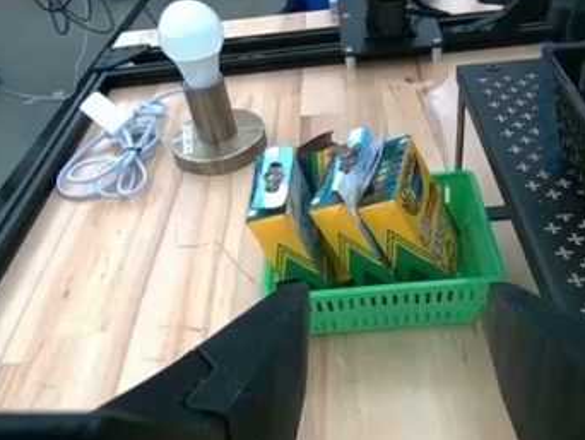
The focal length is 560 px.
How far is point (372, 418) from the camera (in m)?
0.339
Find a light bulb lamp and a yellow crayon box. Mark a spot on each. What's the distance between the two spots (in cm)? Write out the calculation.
Light bulb lamp: pixel (219, 141), depth ≈ 55.4 cm
Yellow crayon box: pixel (406, 216), depth ≈ 35.0 cm
Difference across the image ≈ 18.2 cm
Depth difference = 55.4 - 35.0 = 20.4 cm
Total distance = √(difference across the image² + depth difference²) = √(18.2² + 20.4²) = 27.3 cm
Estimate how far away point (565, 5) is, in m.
0.455
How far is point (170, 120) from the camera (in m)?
0.628
